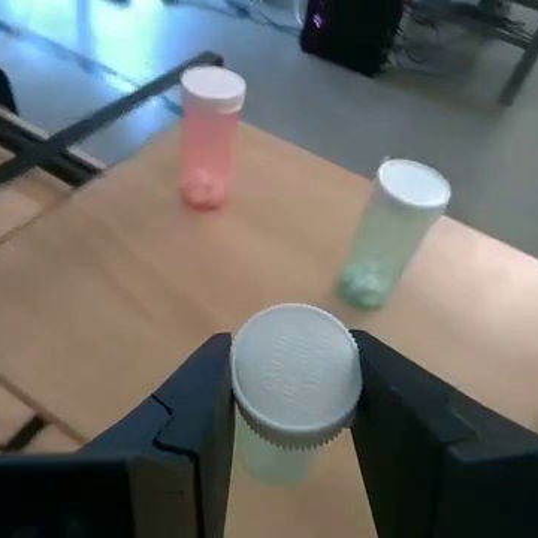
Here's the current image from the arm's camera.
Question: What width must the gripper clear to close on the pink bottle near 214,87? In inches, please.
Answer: 0.9 in

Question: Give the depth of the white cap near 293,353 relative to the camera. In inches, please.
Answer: 3.5 in

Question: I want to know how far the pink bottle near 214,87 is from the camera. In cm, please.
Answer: 19.4 cm

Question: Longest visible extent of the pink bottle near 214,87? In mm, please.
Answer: 66 mm

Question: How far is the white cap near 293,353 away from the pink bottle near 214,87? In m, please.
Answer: 0.139 m

